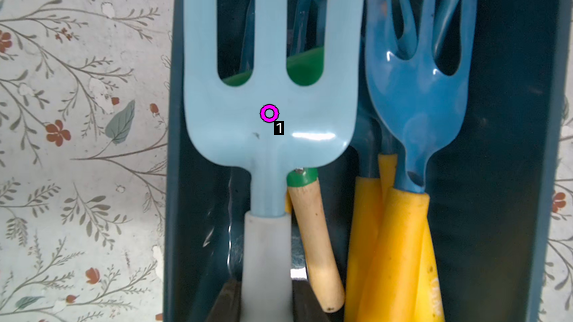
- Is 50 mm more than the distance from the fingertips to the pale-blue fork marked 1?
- no
